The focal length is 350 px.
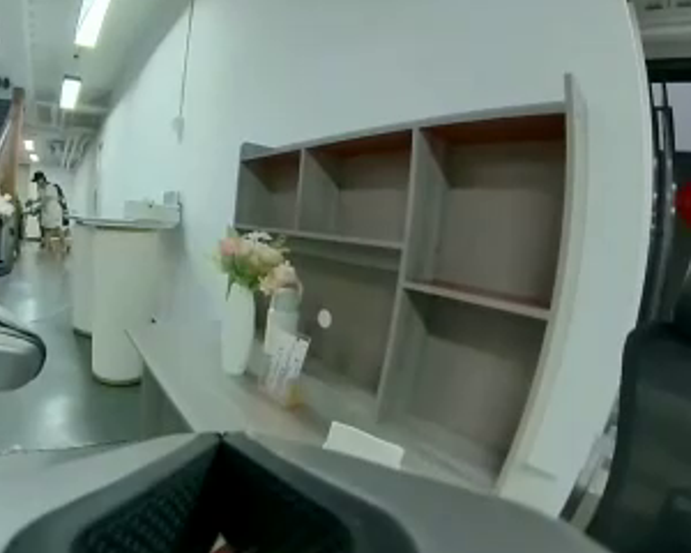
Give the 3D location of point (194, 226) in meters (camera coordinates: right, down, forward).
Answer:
(-0.708, -0.241, 1.543)

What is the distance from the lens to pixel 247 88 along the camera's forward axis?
1223 millimetres

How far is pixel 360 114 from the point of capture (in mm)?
860

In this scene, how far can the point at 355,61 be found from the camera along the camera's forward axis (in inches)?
33.72

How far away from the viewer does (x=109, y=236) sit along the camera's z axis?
1.206 metres

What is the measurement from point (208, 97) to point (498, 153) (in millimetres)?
1377

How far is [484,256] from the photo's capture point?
26.04 inches

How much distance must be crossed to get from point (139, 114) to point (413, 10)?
8.342ft

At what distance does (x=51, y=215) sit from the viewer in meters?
3.547

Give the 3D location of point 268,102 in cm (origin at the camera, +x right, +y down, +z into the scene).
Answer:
(-24.2, -61.7, 113.5)

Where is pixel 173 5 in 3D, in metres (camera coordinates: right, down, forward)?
(-1.072, -1.968, 1.881)

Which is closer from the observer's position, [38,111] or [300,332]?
[300,332]

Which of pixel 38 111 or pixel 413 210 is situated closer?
pixel 413 210

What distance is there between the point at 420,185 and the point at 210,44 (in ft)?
4.943

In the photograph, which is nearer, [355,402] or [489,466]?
[489,466]

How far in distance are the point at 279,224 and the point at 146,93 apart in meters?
2.199

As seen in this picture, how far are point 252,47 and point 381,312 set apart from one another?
113.6 cm

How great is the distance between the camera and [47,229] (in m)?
3.584

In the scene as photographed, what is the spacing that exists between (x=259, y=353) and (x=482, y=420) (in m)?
0.565

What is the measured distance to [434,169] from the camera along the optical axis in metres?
0.657

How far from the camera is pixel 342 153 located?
83.4 centimetres

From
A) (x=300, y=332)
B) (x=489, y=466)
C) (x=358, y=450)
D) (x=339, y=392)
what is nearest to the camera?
(x=358, y=450)

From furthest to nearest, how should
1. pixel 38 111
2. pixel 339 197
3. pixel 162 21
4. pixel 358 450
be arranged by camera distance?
1. pixel 38 111
2. pixel 162 21
3. pixel 339 197
4. pixel 358 450
